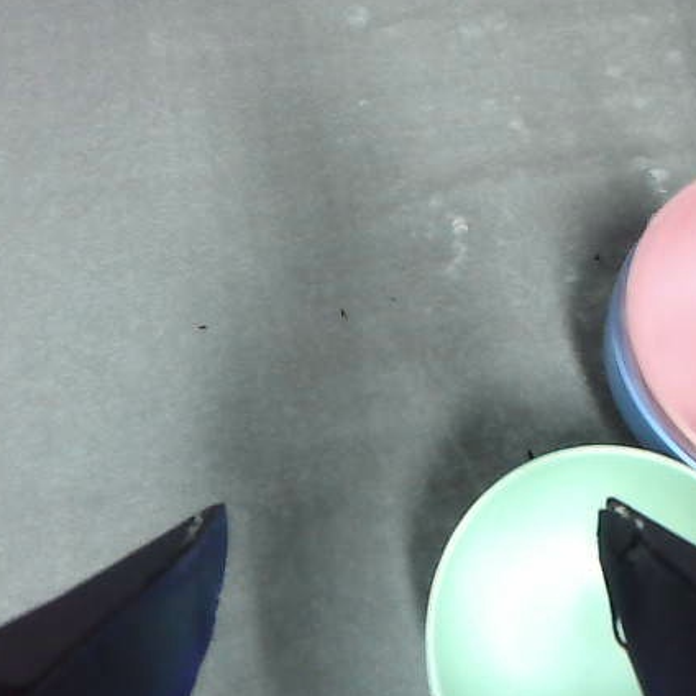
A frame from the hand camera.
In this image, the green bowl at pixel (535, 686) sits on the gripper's right.
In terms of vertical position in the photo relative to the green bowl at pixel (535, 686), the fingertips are further up.
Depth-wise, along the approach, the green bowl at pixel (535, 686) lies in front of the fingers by 14.8 cm.
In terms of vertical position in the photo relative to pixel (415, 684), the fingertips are further up.
